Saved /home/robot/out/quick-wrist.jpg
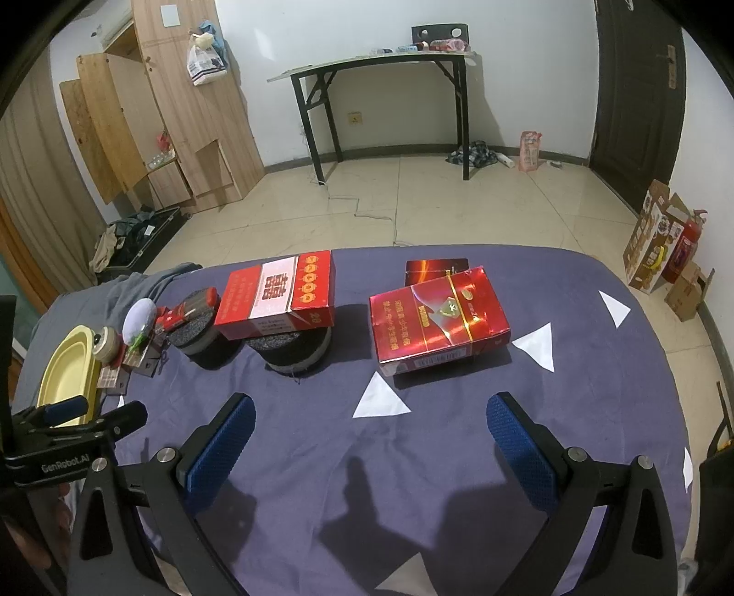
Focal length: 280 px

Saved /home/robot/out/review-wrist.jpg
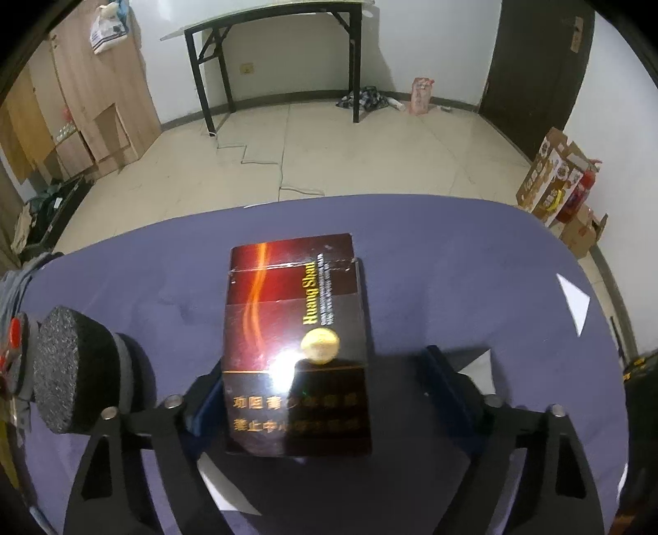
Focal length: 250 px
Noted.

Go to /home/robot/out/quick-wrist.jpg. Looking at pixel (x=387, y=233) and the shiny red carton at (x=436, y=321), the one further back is pixel (x=387, y=233).
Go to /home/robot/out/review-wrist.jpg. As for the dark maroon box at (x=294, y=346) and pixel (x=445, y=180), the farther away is pixel (x=445, y=180).
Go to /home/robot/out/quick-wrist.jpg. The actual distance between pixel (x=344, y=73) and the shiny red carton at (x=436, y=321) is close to one hundred eighty-two centimetres.
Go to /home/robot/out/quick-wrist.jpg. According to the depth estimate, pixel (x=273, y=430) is nineteen centimetres from the camera.
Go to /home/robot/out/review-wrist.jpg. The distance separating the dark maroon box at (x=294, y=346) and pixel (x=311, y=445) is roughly four centimetres.
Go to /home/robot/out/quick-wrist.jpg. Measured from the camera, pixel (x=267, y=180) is one hundred seventy-six centimetres away.
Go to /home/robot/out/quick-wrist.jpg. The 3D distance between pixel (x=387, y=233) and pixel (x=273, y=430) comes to one hundred seven centimetres.
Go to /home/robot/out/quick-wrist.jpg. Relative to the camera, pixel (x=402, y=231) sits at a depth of one hundred sixteen centimetres.
